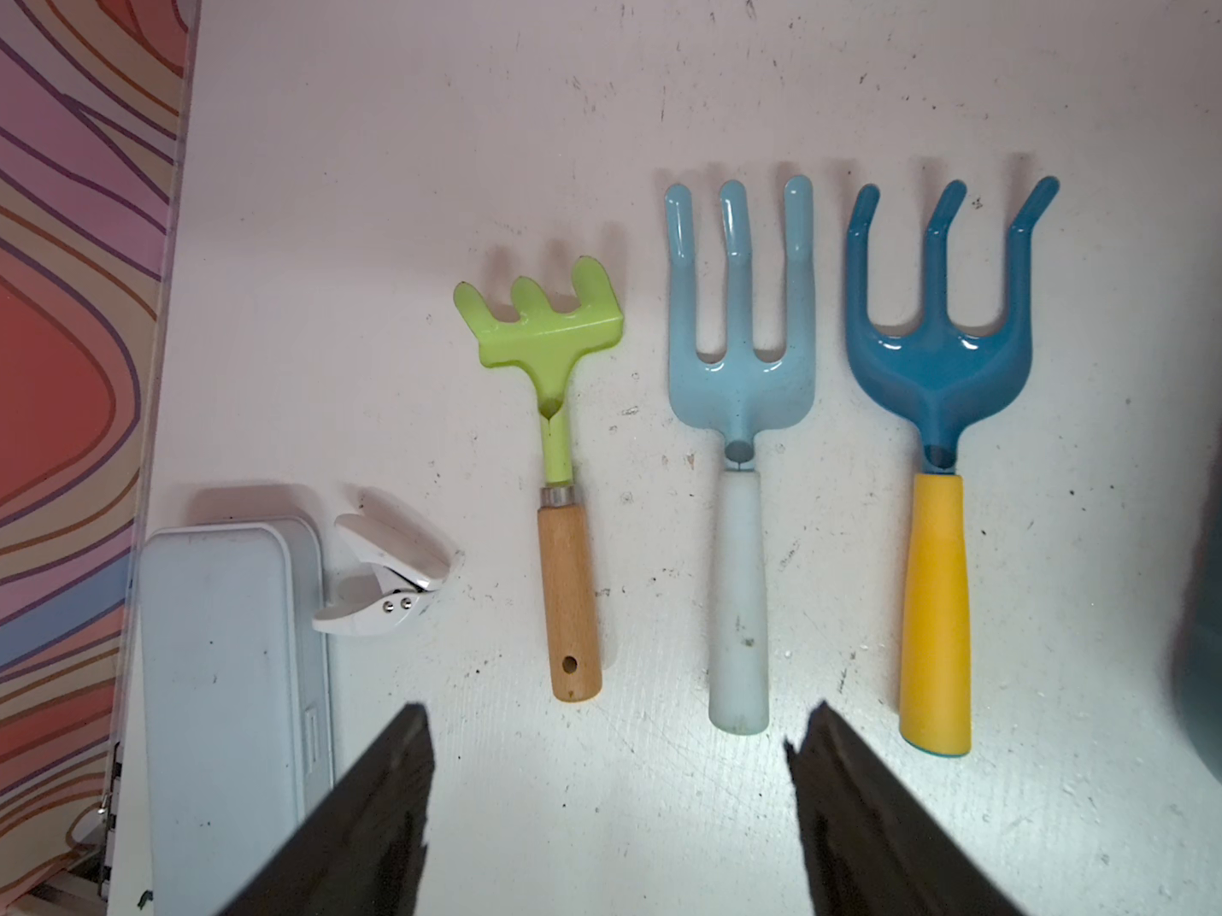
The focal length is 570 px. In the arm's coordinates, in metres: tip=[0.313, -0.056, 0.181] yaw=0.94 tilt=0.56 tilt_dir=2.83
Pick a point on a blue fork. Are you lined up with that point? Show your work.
Blue fork: pixel (737, 396)
Going straight down, the gripper lands at: (682, 557)
Gap right in the image: about 0.025 m
Gap up in the image: about 0.068 m
Image right, in the arm's axes = (cos(yaw), sin(yaw)) = (cos(0.94), sin(0.94)) = (0.590, 0.808)
Image up, in the arm's axes = (-sin(yaw), cos(yaw)) = (-0.808, 0.590)
Move = gap right * image right + gap up * image up = 0.025 * (0.590, 0.808) + 0.068 * (-0.808, 0.590) = (-0.040, 0.060) m
Target = tip + move = (0.313, -0.056) + (-0.040, 0.060) = (0.273, 0.004) m
Length of the move = sqrt((-0.040)^2 + 0.060^2) = 0.072 m
Lined up (within 0.02 m)? 0.072 >= 0.02, so no
